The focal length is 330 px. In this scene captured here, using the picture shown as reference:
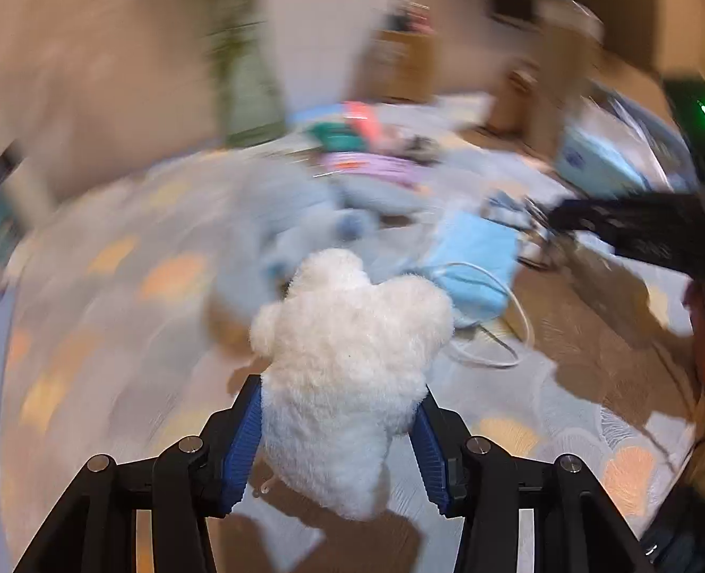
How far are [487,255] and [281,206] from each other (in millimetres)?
130

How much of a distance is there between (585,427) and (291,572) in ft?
0.535

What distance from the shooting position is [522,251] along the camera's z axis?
0.218 meters

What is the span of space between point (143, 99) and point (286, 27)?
216 mm

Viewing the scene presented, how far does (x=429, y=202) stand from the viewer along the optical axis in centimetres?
25.8

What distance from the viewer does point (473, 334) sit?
0.176 metres

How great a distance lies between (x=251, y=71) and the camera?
12.60 inches

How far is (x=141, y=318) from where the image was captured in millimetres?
191

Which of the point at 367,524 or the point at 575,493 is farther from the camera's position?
the point at 367,524

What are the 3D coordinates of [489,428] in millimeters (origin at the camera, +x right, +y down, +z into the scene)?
(69, 69, 140)

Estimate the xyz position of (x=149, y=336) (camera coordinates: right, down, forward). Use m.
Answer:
(-0.132, 0.032, 0.182)

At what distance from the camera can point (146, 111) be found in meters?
0.327

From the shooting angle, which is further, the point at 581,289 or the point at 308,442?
the point at 581,289

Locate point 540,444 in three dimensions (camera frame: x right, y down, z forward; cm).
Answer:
(9.6, 7.8, 13.0)

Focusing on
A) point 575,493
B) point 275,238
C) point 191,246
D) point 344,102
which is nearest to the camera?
point 575,493

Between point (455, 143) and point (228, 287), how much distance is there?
29.7 cm

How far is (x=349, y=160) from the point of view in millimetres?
269

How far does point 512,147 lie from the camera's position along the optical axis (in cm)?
32.9

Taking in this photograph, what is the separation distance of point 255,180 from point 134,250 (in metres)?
0.141

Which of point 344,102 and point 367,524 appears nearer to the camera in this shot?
point 367,524

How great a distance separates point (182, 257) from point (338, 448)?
0.651 ft

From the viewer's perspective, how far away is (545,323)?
0.177 m

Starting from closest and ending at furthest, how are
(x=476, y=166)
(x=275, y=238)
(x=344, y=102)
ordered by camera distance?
1. (x=275, y=238)
2. (x=476, y=166)
3. (x=344, y=102)
